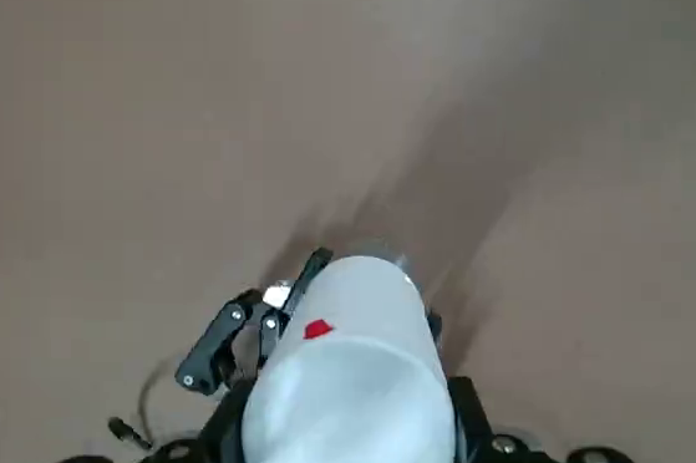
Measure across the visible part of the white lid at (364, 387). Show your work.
True size ≈ 5.0 cm
Edges: (253, 387), (446, 387)
Size in the image = 446 - 253 = 193 px
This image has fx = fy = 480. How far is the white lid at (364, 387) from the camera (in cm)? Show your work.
Depth = focal length * true size / size in the image = 480 * 5.0 / 193 = 12.4 cm
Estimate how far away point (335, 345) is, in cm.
12.4
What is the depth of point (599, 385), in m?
0.307
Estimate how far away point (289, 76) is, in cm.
29.3
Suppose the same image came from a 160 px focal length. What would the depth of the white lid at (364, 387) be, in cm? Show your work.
Depth = focal length * true size / size in the image = 160 * 5.0 / 193 = 4.1 cm
